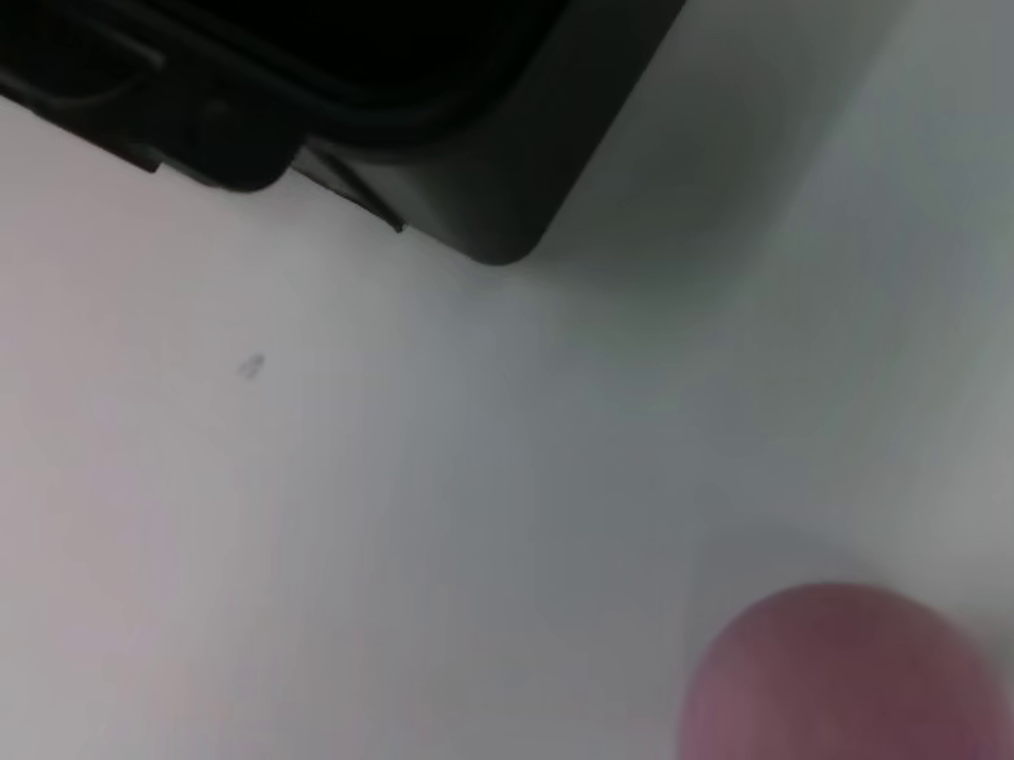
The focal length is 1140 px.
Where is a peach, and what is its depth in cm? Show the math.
Location: (845, 687)
Edges: (695, 671), (996, 671)
Apparent span = 996 - 695 = 301 px
Real span ≈ 5.6 cm
Distance from the camera = focal length × real span / apparent span = 1140 × 5.6 / 301 = 21.2 cm
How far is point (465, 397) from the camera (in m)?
0.223
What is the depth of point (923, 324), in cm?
22.2
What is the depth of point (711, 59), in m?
0.228
